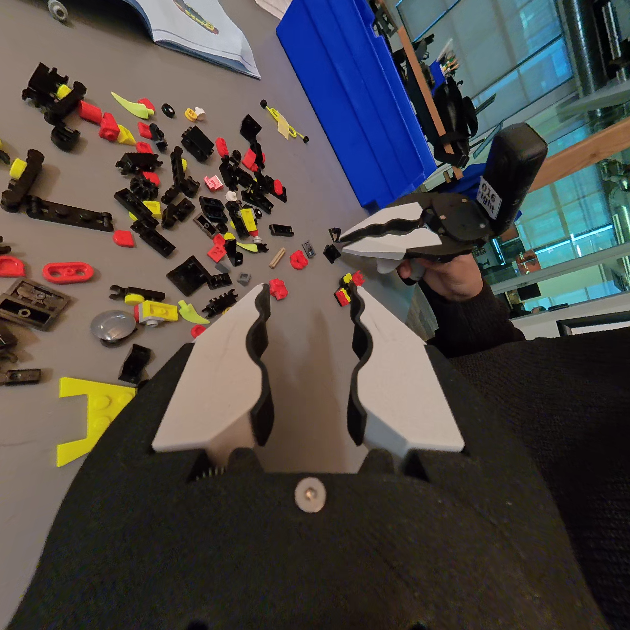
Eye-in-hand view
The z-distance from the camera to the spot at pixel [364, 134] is 37.0 centimeters.
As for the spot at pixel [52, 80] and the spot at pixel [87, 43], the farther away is the spot at pixel [87, 43].
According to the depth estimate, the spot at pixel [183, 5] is 22.5 centimeters from the camera.
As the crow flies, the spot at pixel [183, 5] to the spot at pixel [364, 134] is 23.2 centimeters.
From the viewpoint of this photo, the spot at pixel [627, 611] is 13.6 centimeters away.
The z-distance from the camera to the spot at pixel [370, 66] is 32.9 centimeters.
